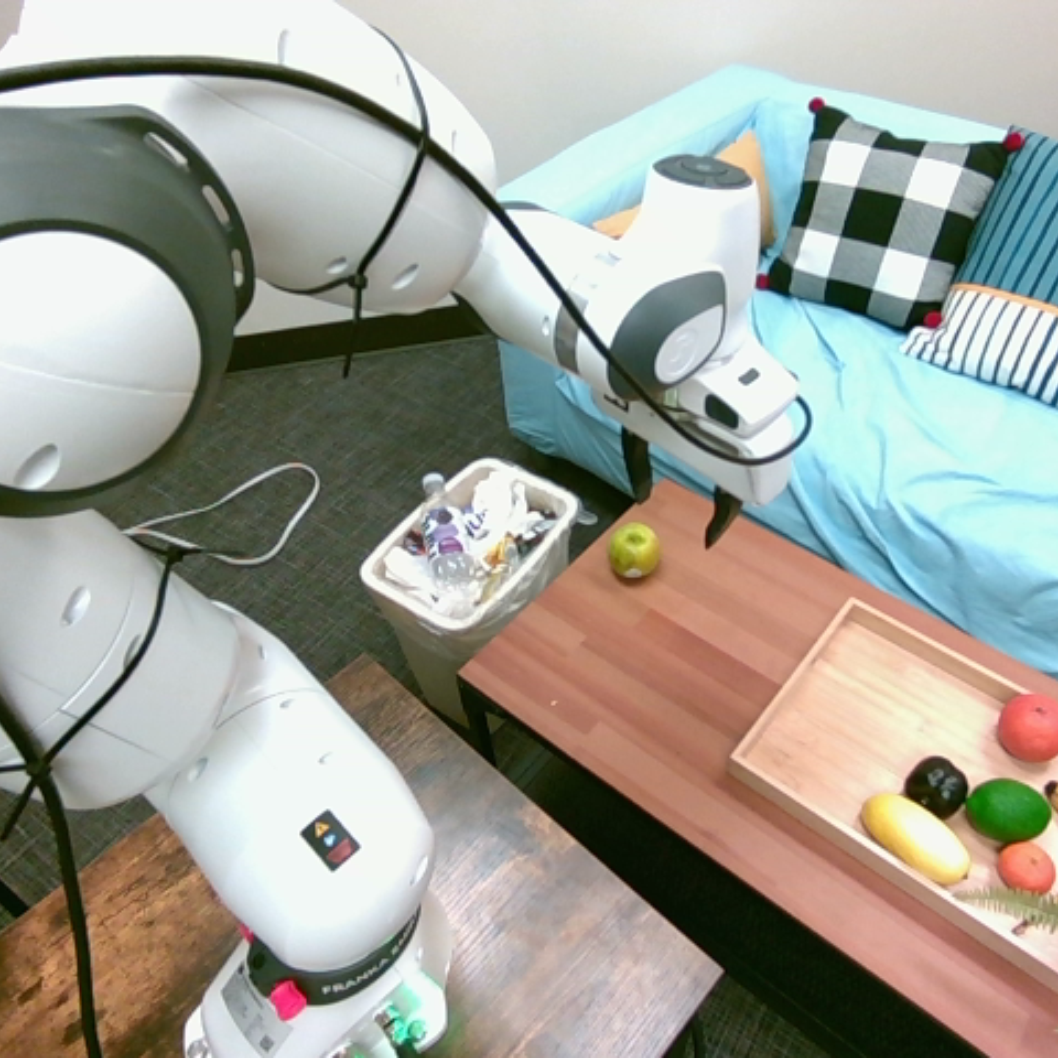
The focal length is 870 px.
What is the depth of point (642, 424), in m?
0.775
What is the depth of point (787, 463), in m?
0.710
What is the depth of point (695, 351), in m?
0.592
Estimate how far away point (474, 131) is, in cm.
36.9
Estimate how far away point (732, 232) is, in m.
0.586
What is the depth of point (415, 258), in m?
0.367
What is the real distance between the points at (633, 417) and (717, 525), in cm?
12.4
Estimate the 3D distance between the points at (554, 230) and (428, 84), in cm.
24.1
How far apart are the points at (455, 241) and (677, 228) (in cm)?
23.6
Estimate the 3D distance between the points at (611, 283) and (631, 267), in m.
0.017
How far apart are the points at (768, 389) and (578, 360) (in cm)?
16.6
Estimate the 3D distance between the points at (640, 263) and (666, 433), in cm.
21.8
